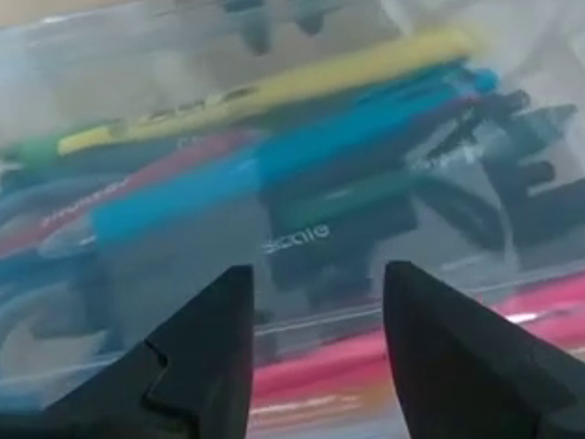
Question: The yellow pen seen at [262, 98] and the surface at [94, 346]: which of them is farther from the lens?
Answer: yellow pen seen at [262, 98]

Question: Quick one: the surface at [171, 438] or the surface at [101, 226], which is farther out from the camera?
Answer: surface at [101, 226]

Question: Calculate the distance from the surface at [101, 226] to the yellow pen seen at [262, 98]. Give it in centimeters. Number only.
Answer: 6.4

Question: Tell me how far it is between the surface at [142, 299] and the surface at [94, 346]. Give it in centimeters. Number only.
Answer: 1.8

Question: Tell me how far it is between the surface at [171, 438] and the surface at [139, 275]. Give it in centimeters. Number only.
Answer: 12.5

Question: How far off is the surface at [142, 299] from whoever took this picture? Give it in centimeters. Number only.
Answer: 16.8

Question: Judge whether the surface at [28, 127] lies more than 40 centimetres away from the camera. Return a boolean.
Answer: False

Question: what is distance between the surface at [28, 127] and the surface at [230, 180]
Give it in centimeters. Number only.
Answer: 8.0

